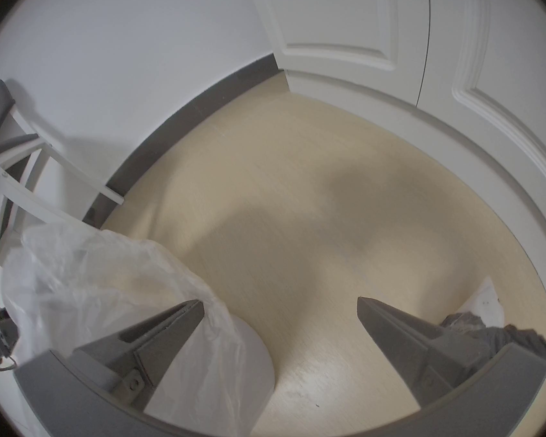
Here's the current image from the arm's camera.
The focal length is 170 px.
1. Which lies at a shorter distance from the camera: point (331,130) or point (405,254)? Tell me briefly.
That would be point (405,254).
2. I'm trying to figure out if point (318,301) or point (324,85) is closer to the camera. Which? Tell me briefly.
Point (318,301) is closer to the camera.
3. What distance is there between point (318,301) and point (331,130)? A rough figure will do. Tell me briefly.
~34cm
4. Estimate the distance that separates point (405,254) and point (124,215). A rough figure will do. Tell me briefly.
Best guess: 79cm.
